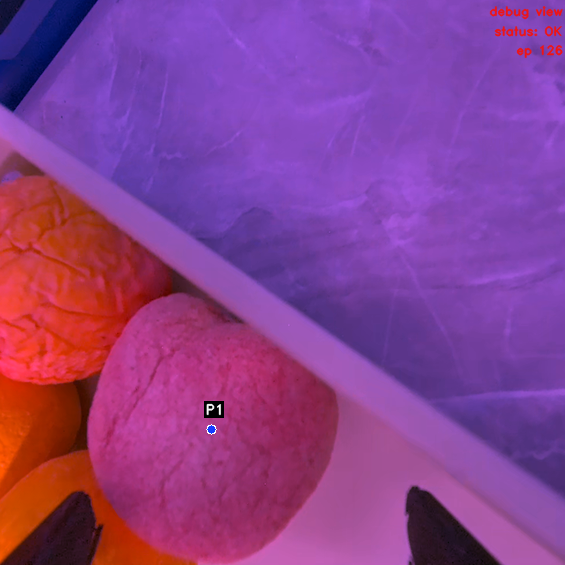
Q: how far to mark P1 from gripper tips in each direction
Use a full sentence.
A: In the tool frame, mark P1 is offset from the fingertips by 9mm left, 25mm up and 1mm forward.
